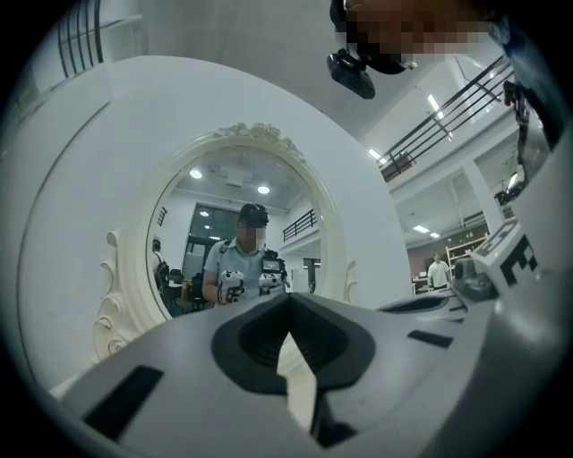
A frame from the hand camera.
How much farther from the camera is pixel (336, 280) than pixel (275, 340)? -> Approx. 24.3 cm
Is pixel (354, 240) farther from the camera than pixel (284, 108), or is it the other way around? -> Pixel (284, 108)
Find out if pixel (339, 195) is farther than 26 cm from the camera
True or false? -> True
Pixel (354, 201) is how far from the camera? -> Approx. 51.4 cm
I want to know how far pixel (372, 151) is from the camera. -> Approx. 377.5 cm
